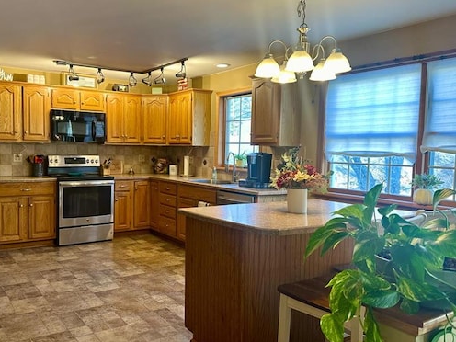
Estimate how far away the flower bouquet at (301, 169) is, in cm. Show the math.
Opposite edges: (270, 178), (327, 178)
Actual span ≈ 37.0 cm
Span in pixels = 327 - 270 = 57 px
Focal length ≈ 400 px
Depth = focal length × actual span / span in pixels = 400 × 37.0 / 57 = 259.6 cm
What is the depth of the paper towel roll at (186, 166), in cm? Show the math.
Opposite edges: (187, 155), (186, 176)
Actual span ≈ 33.5 cm
Span in pixels = √((187 - 186)² + (176 - 155)²) = 21 px
Depth = focal length × actual span / span in pixels = 400 × 33.5 / 21 = 638.1 cm
